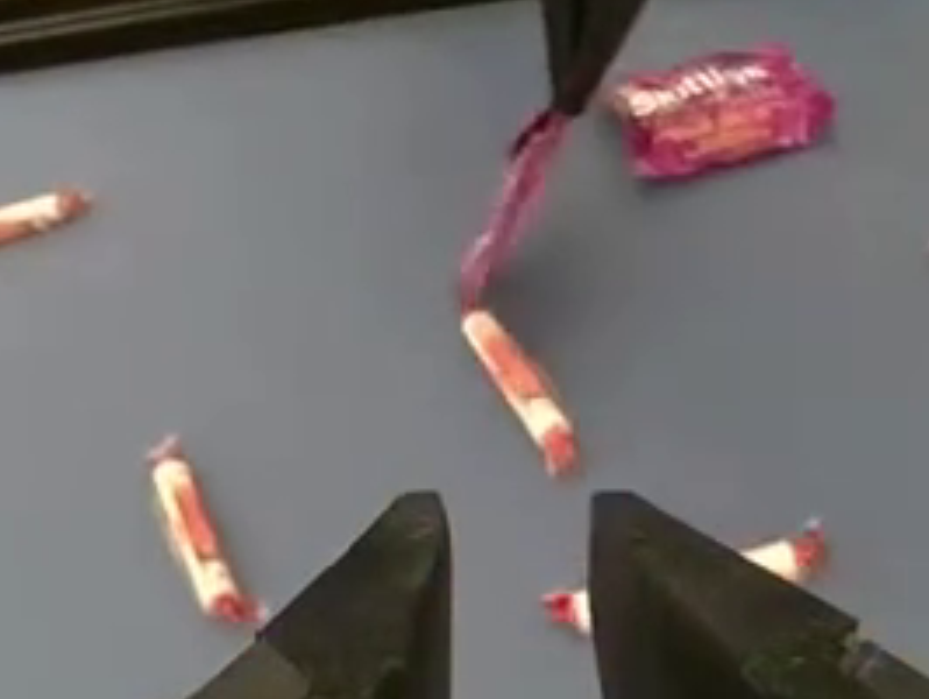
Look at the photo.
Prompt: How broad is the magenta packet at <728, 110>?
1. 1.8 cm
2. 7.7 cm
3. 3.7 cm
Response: 2

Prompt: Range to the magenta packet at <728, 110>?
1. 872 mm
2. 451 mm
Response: 2

